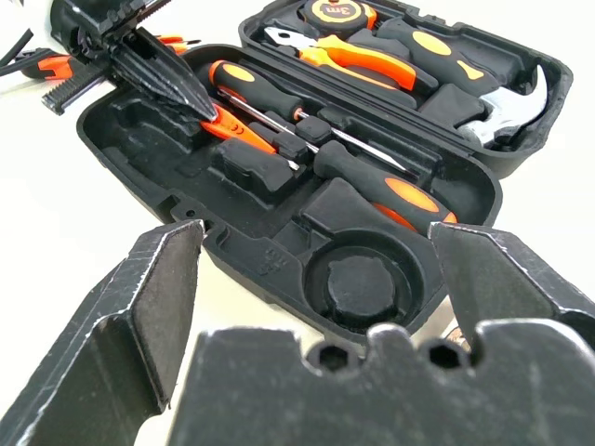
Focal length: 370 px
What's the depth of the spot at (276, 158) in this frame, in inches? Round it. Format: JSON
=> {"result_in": 9}
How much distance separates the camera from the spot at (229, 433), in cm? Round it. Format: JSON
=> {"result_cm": 4}
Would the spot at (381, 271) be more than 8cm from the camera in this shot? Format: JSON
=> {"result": true}
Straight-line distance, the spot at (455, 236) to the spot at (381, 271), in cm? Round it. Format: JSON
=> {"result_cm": 10}
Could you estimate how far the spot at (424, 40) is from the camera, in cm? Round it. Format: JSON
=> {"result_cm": 29}
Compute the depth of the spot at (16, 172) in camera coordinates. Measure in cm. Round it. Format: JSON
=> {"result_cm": 24}
